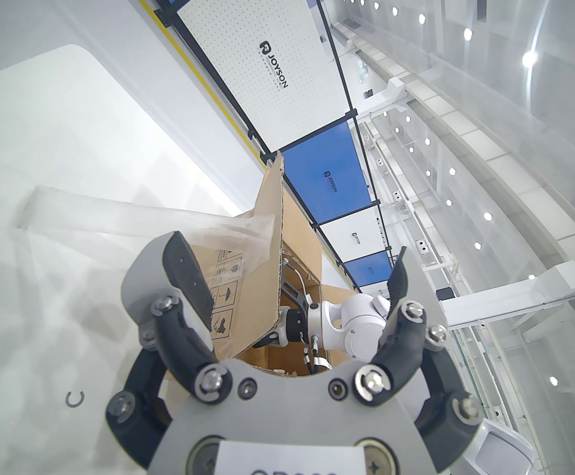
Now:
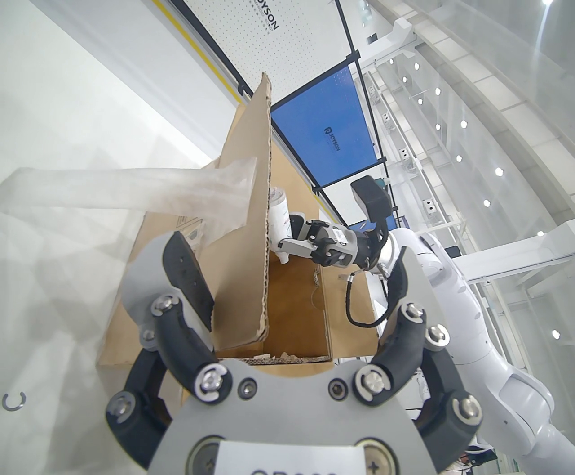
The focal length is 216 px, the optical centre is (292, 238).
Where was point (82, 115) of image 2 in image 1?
[143, 167]
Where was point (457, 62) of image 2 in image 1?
[445, 117]
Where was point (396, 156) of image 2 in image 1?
[390, 198]
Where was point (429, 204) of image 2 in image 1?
[422, 244]
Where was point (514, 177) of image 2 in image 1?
[502, 221]
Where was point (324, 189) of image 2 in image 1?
[321, 226]
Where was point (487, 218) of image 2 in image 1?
[478, 261]
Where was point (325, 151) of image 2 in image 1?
[323, 191]
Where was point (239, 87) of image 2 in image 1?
[249, 133]
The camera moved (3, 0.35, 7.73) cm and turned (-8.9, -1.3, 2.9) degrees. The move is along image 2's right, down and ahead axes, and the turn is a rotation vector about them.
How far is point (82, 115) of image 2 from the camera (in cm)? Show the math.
Match in image 1: (143, 167)
Lens distortion: too large to triangulate
Depth ≈ 28.4 cm
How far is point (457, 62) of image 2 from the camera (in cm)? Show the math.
Match in image 1: (445, 117)
Lens distortion: too large to triangulate
Depth ≈ 441.1 cm
